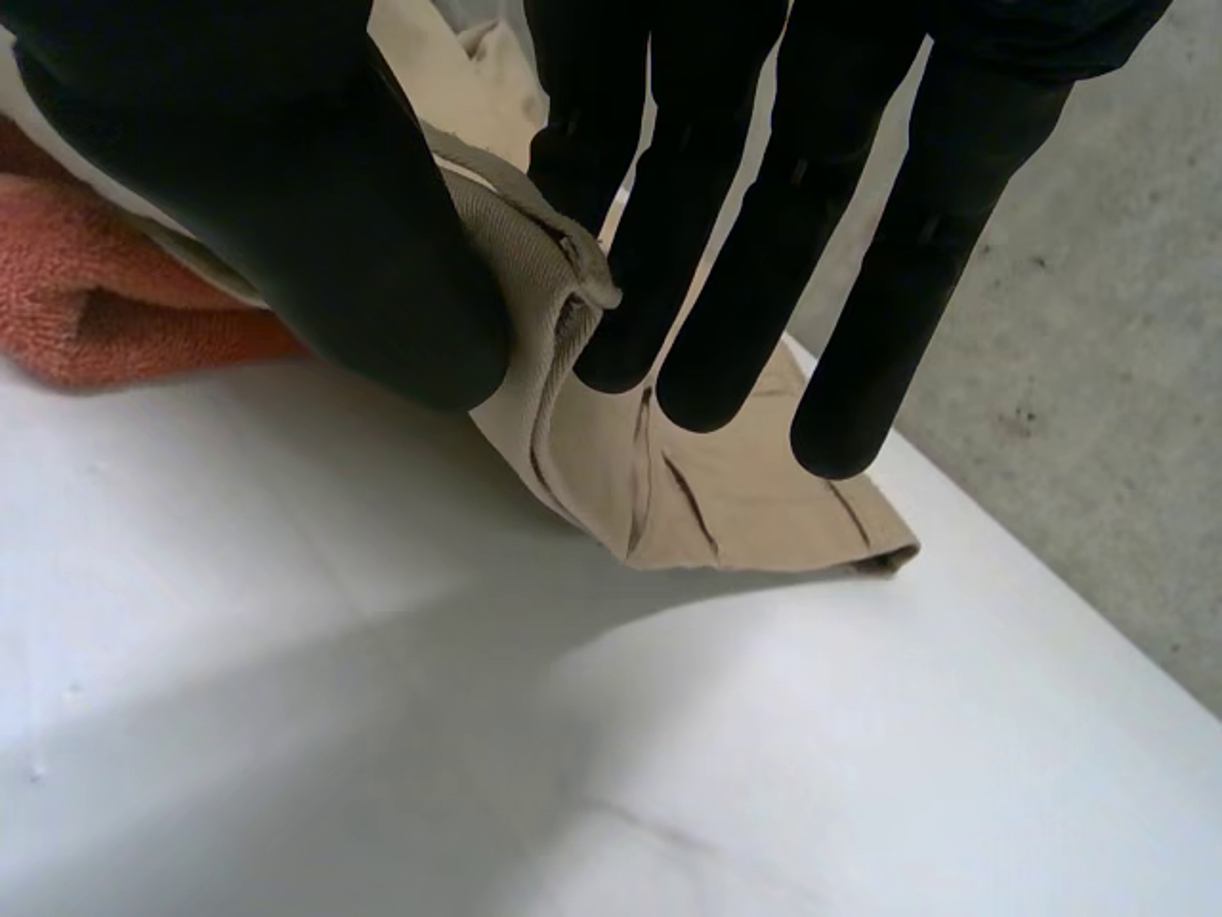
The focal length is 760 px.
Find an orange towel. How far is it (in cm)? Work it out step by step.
Pixel: (100, 310)
Edges: (44, 381), (147, 241)
Size in the image = √((147 − 44)² + (381 − 241)²) = 174 px
True size ≈ 4.7 cm
Depth = focal length × true size / size in the image = 760 × 4.7 / 174 = 20.5 cm
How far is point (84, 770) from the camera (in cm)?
14.2
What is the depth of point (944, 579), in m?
0.440
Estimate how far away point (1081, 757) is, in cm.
36.5
